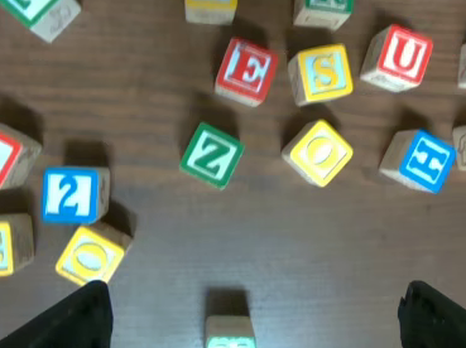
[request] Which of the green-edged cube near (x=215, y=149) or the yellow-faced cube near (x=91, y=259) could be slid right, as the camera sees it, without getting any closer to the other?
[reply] The green-edged cube.
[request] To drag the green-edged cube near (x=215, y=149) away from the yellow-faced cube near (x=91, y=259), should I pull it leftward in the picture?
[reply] No.
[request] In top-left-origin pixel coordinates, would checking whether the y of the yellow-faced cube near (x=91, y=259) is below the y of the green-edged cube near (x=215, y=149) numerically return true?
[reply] No.
